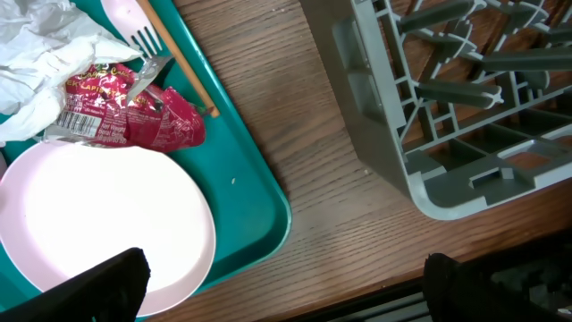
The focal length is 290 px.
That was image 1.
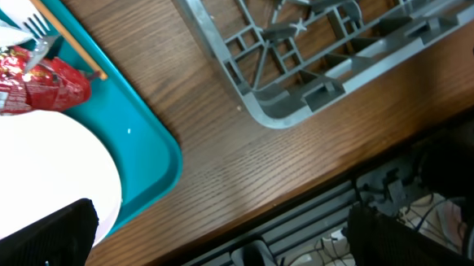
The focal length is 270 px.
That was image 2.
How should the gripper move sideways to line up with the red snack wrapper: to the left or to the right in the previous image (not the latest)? Left.
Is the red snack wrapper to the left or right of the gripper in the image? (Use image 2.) Left.
